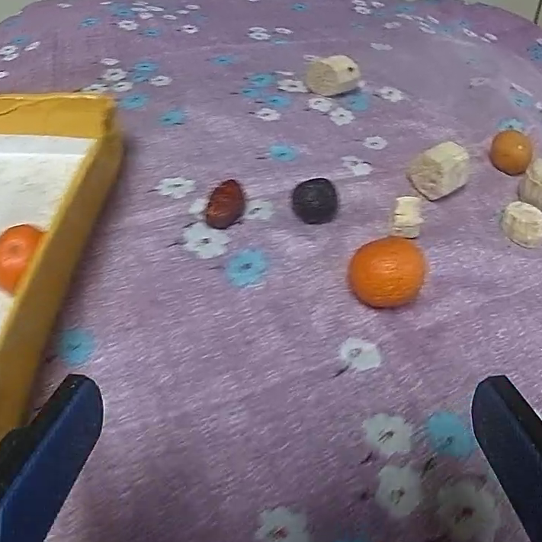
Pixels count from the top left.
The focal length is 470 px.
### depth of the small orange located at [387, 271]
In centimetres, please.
~19.5 cm

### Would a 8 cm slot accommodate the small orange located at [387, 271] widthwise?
yes

